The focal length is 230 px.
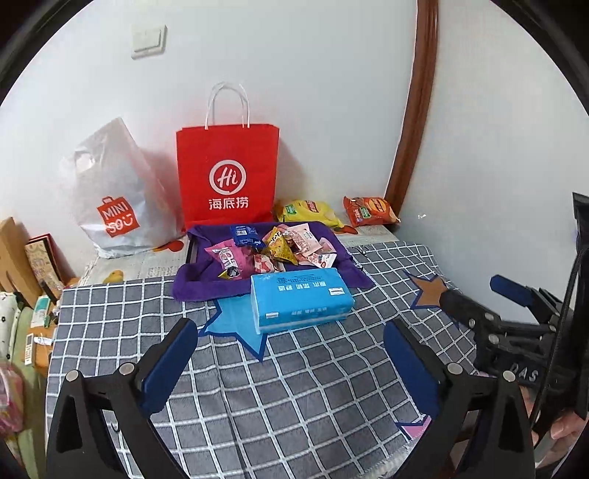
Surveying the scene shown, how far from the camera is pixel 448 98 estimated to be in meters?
0.43

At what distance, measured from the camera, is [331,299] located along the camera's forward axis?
0.35 meters

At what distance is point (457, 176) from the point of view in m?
0.50

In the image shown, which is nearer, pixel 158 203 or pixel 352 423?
pixel 352 423

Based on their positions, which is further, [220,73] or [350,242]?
[350,242]

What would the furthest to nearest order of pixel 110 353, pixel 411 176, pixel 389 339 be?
pixel 411 176 > pixel 110 353 > pixel 389 339

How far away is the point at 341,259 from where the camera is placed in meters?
0.48

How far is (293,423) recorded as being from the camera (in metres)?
0.23

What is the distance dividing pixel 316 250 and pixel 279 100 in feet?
1.32

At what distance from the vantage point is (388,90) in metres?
0.52

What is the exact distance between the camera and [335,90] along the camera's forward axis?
50.2 cm

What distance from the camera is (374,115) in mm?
576

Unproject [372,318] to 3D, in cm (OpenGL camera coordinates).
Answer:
(15.4, -11.5, -39.2)

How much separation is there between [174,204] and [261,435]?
53.9 cm

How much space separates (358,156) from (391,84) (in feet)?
0.93

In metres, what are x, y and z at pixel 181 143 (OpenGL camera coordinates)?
(-0.231, 0.238, -0.398)

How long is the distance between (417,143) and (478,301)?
53.9 centimetres

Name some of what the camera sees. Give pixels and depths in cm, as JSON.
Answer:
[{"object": "yellow chips bag", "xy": [309, 214], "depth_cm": 62.4}, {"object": "red paper bag", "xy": [227, 176], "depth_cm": 48.2}, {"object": "orange-red chips bag", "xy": [369, 210], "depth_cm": 70.0}, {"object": "purple cloth-lined tray", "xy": [190, 283], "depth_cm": 36.8}, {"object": "blue tissue pack", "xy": [300, 299], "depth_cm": 34.1}, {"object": "white plastic shopping bag", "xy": [110, 191], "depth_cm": 34.8}]
